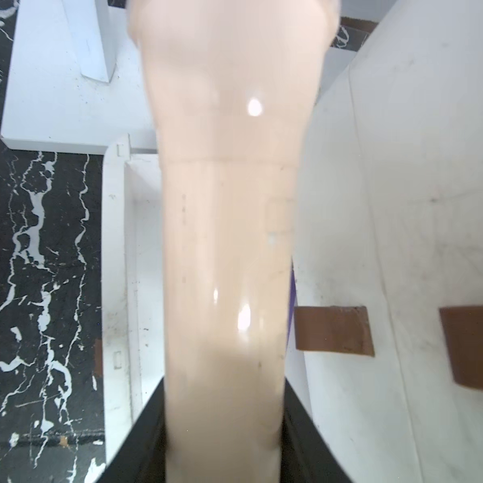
What left-right and up-down translation of the end effector aligns it with the beige microphone @ (224, 250), leaving depth alone? I need it in centimetres. Answer: 0.0 to the left; 5.7 up
